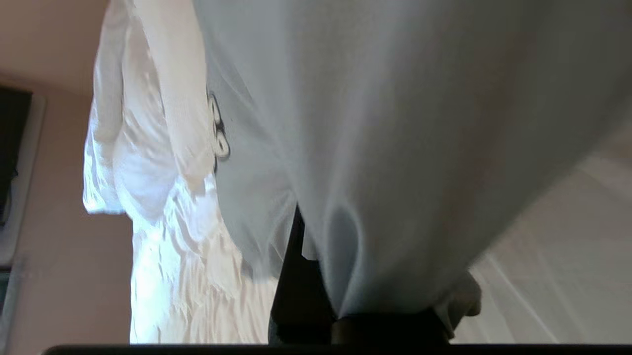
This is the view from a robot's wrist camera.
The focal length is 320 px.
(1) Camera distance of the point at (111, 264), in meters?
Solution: 2.212 meters
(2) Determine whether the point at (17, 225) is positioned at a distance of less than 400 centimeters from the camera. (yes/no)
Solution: Yes
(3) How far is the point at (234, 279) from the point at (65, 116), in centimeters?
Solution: 265.9 centimeters
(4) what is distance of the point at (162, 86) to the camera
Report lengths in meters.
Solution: 0.705 meters
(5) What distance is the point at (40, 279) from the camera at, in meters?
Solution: 1.949 meters
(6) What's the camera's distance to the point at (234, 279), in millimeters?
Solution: 685 millimeters
